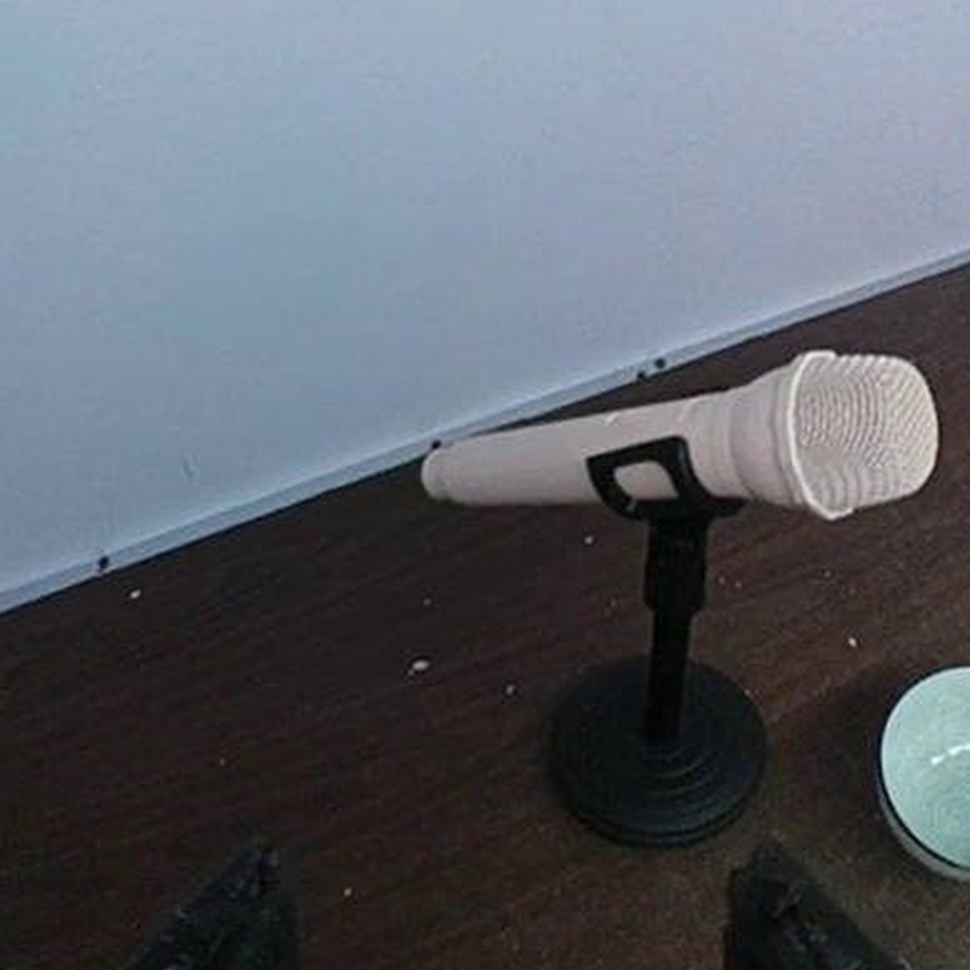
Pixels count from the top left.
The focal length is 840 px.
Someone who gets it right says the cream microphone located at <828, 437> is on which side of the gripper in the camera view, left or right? right
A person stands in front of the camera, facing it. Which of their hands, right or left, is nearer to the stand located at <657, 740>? left
